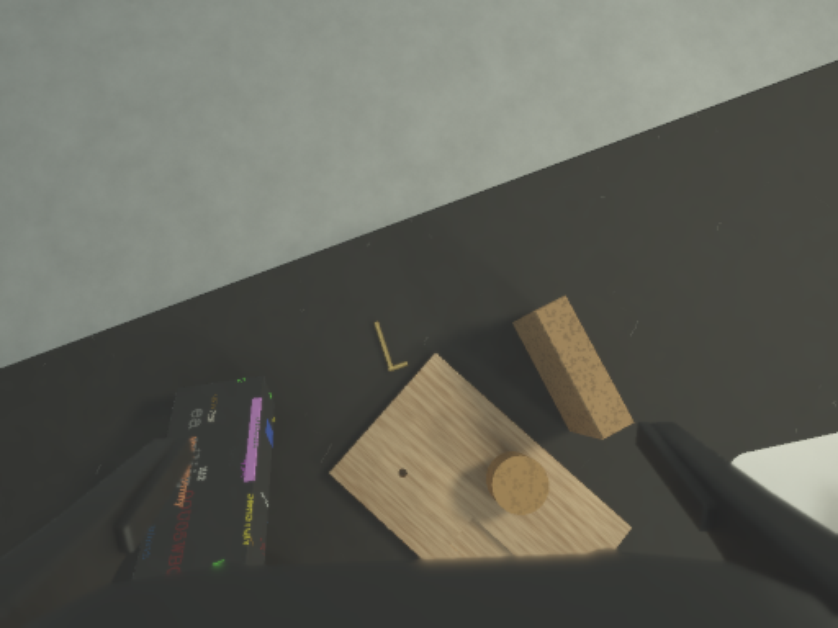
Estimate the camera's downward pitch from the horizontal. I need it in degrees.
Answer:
82
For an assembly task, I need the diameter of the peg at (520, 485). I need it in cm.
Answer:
3.7
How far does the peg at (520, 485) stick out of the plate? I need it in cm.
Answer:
2.4
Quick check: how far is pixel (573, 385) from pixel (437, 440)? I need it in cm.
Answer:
10.3
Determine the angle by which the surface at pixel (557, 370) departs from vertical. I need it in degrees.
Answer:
1
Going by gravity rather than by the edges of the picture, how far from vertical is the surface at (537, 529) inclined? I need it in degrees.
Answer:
90
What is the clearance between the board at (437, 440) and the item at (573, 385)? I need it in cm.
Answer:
2.3
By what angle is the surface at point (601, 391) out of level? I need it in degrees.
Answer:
0
